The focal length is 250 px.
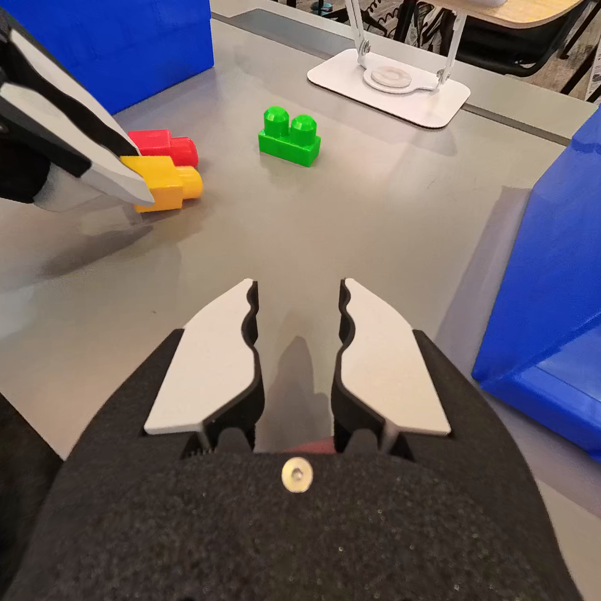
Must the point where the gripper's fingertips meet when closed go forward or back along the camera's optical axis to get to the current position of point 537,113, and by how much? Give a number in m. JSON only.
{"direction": "forward", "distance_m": 0.242}

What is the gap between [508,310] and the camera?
0.176 metres

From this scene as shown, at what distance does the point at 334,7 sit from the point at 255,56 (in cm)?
372.7

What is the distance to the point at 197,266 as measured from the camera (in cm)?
21.1

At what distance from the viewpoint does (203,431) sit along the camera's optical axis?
0.061m

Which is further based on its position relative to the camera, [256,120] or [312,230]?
[256,120]

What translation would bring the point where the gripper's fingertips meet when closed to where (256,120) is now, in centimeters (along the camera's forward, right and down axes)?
(18.1, -5.6, -22.1)

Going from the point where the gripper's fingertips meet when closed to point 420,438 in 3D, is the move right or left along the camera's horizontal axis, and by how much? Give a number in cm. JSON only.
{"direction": "right", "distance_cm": 2.9}

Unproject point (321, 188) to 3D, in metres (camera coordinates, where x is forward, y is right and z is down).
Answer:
(0.269, 0.022, -0.119)

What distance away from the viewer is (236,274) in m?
0.210

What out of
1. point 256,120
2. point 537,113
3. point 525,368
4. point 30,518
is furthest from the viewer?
point 537,113

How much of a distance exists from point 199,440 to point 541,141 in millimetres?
519

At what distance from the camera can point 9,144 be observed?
133mm

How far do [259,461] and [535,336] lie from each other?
5.86 inches

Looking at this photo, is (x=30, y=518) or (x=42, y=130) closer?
(x=42, y=130)

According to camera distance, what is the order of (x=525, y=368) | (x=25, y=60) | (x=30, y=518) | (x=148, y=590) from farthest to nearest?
(x=30, y=518), (x=25, y=60), (x=525, y=368), (x=148, y=590)

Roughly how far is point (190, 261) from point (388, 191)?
0.216 meters

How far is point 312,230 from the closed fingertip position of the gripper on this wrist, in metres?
0.111

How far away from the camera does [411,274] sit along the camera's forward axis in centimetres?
22.2

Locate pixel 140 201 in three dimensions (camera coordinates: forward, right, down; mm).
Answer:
(193, -123, -76)

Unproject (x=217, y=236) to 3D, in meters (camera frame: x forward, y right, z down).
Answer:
(0.228, -0.075, -0.058)

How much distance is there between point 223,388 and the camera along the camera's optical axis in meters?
0.070

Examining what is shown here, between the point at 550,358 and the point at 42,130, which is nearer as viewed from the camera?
the point at 42,130

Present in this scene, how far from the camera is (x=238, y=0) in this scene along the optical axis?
0.549 metres

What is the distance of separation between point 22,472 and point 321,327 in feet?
0.812

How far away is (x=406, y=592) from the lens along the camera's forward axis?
0.121 ft

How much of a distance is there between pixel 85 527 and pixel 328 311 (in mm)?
168
